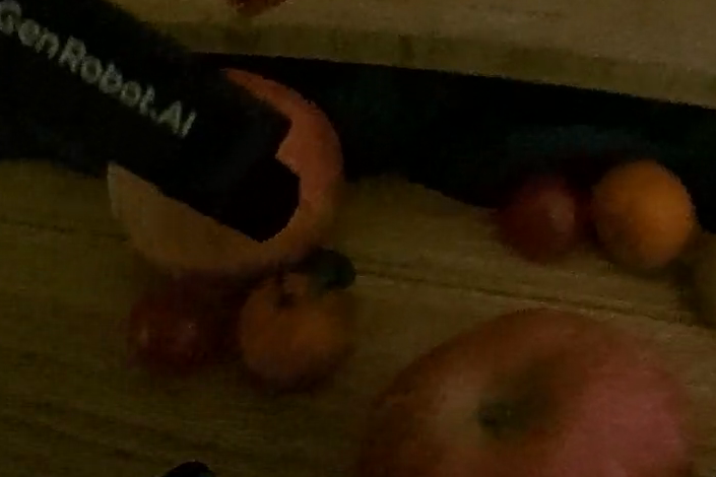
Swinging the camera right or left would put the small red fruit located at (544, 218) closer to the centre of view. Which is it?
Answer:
right
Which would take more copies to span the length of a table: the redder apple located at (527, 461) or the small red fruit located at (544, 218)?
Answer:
the small red fruit
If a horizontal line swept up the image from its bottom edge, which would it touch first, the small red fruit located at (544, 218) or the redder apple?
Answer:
the redder apple
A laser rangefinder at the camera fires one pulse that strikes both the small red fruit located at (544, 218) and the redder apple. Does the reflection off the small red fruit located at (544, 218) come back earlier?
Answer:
no
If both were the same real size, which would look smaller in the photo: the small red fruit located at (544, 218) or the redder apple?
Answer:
the small red fruit
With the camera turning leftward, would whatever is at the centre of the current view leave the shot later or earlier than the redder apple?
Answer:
later
